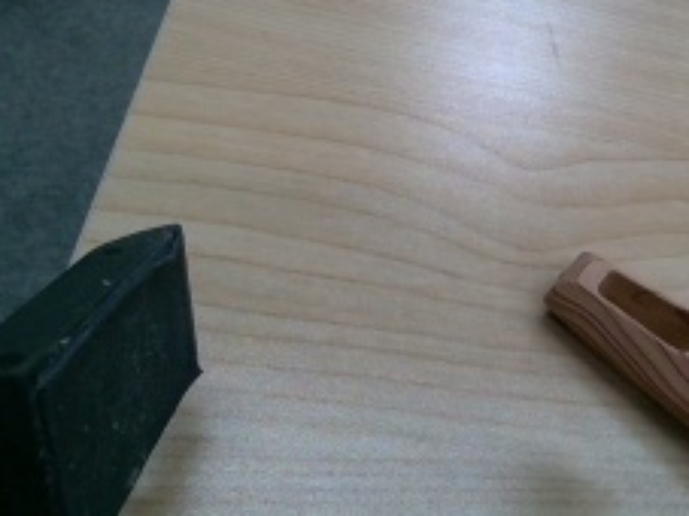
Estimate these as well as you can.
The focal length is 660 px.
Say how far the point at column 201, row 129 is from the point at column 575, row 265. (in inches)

~3.4 in

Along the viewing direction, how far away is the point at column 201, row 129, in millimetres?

Its depth is about 150 mm.

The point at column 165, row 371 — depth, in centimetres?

Depth: 8.7 cm.

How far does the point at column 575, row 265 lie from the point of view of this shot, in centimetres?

It's 12.8 cm away.

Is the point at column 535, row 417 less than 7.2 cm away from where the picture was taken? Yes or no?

No.

